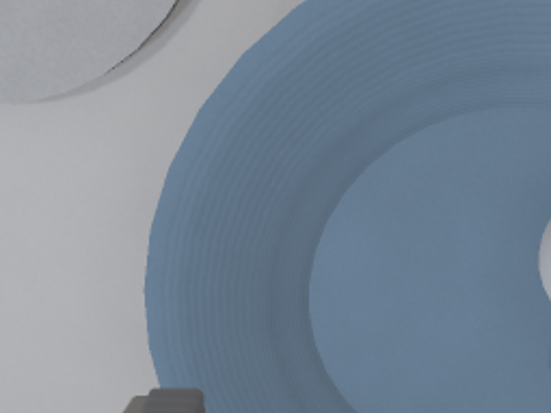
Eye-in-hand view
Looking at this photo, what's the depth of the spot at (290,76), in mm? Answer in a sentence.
The camera is separated from the spot at (290,76) by 150 mm.
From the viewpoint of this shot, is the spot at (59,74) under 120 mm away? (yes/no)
no
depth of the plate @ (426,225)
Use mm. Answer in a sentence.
The camera is separated from the plate @ (426,225) by 166 mm.
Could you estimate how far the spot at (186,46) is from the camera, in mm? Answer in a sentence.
The z-distance from the camera to the spot at (186,46) is 164 mm.
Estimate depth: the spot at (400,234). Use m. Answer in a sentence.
The range from the camera to the spot at (400,234) is 0.167 m.
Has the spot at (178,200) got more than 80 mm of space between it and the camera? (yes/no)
yes
